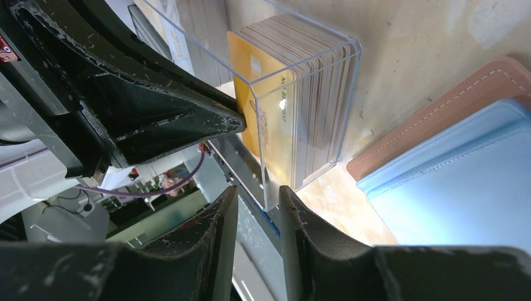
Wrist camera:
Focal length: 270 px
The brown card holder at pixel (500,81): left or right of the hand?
right
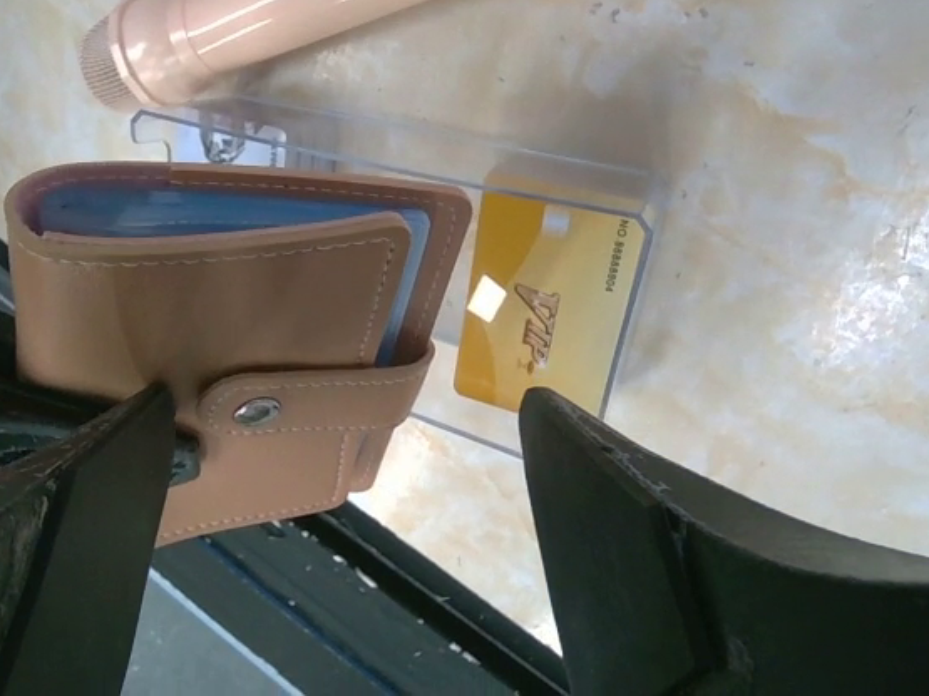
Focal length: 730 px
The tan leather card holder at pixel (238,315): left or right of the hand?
left
